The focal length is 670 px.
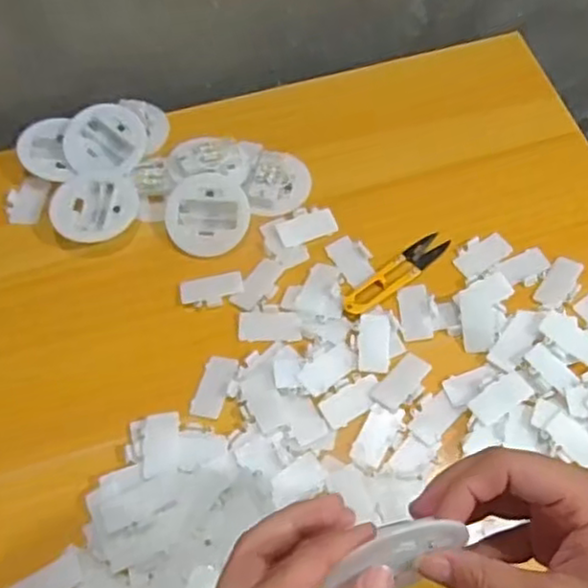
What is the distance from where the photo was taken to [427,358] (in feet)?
1.61

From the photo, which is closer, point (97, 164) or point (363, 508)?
point (363, 508)

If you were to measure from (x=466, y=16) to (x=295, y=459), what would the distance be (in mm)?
500

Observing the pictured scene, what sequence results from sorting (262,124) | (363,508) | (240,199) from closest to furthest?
(363,508) < (240,199) < (262,124)

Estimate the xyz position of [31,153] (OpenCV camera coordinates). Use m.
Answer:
(-0.216, -0.114, 0.613)

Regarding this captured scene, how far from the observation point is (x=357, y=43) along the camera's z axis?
0.71 metres

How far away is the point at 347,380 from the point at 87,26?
390 mm

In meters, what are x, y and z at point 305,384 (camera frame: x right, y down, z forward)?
(0.010, 0.067, 0.486)

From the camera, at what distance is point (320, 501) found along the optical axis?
0.31 metres

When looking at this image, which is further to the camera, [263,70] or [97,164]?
[263,70]

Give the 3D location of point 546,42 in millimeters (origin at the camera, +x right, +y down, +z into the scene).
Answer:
(288, -285, 758)

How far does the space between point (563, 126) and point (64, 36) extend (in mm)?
444

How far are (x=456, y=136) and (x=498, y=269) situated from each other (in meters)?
0.15

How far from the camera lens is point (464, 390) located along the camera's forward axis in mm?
471

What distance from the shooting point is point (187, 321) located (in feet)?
1.74

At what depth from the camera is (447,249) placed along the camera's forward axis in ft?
1.77

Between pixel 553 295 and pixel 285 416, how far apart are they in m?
0.23

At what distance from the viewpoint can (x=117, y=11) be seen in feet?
2.06

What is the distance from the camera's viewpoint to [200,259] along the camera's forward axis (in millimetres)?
558

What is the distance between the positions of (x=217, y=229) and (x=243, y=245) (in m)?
0.02

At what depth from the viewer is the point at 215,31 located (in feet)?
2.14

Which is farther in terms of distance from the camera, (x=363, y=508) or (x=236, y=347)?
(x=236, y=347)

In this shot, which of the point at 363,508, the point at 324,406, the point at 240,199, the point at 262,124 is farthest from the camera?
the point at 262,124
